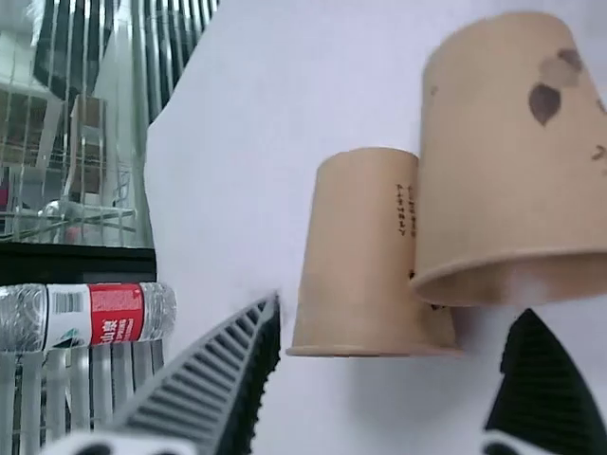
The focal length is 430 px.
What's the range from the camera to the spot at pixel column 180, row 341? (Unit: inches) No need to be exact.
18 inches.

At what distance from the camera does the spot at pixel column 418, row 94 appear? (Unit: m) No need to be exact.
0.23 meters.

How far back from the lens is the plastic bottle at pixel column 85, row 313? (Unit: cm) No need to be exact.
41 centimeters.

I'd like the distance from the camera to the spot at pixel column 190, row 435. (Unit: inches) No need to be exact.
3 inches.

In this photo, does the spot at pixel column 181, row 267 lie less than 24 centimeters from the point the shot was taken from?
No.

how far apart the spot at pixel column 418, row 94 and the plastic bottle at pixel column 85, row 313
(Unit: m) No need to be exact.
0.36 meters.

